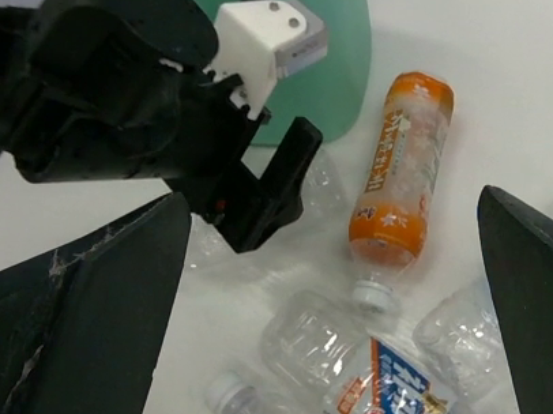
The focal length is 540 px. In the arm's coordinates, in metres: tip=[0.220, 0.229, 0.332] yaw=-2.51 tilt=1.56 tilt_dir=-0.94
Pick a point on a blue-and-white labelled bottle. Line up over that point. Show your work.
Blue-and-white labelled bottle: pixel (383, 395)
Going straight down, the gripper lands at: (418, 407)
Gap right in the image ~ -0.022 m
Gap up in the image ~ 0.009 m
Image right, in the arm's axes = (cos(yaw), sin(yaw)) = (cos(-2.51), sin(-2.51)) = (-0.807, -0.590)
Image up, in the arm's axes = (-sin(yaw), cos(yaw)) = (0.590, -0.807)
Move = gap right * image right + gap up * image up = -0.022 * (-0.807, -0.590) + 0.009 * (0.590, -0.807) = (0.023, 0.006) m
Target = tip + move = (0.220, 0.229) + (0.023, 0.006) = (0.243, 0.235) m
Distance to move = sqrt(0.023**2 + 0.006**2) = 0.024 m
Lined up before moving (within 0.02 m)? 0.024 >= 0.02, so no
